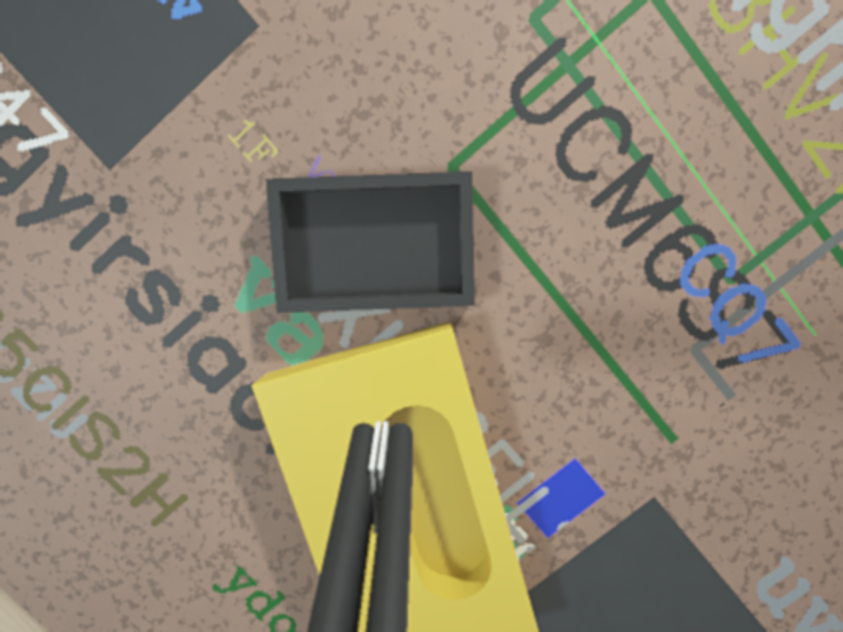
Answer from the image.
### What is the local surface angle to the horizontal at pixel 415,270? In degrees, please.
roughly 0 degrees

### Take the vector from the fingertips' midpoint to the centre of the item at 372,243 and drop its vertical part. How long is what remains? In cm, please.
roughly 5.1 centimetres

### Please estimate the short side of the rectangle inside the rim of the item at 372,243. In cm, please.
roughly 3.7 centimetres

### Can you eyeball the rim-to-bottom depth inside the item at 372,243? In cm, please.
roughly 0.8 centimetres

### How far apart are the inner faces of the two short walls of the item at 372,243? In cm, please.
roughly 6.0 centimetres

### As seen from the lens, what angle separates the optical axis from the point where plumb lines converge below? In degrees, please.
roughly 9 degrees

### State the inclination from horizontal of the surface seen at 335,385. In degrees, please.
roughly 0 degrees

